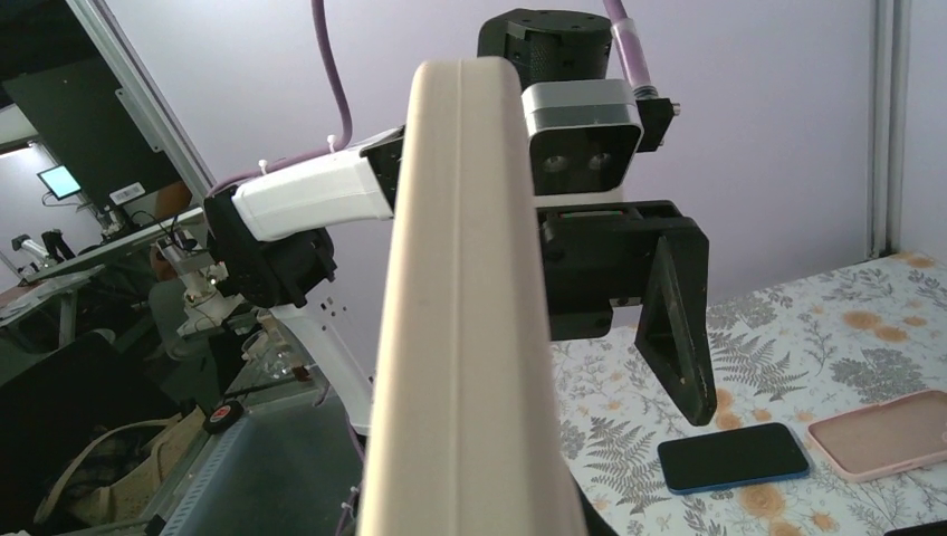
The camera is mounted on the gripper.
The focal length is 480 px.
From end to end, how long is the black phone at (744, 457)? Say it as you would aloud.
one hundred forty-seven millimetres
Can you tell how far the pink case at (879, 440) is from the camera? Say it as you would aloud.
five hundred five millimetres
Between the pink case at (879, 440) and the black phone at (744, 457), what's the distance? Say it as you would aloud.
one hundred thirty-three millimetres
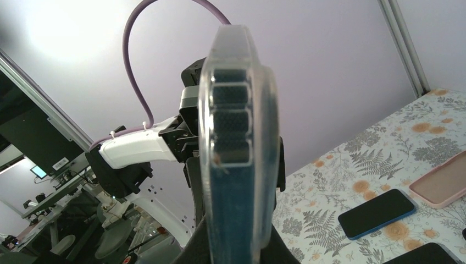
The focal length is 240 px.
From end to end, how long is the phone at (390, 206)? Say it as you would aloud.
one hundred forty-eight millimetres
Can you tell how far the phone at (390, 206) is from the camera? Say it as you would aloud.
four hundred ninety-eight millimetres
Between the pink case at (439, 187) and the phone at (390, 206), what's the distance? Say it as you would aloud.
ninety-eight millimetres
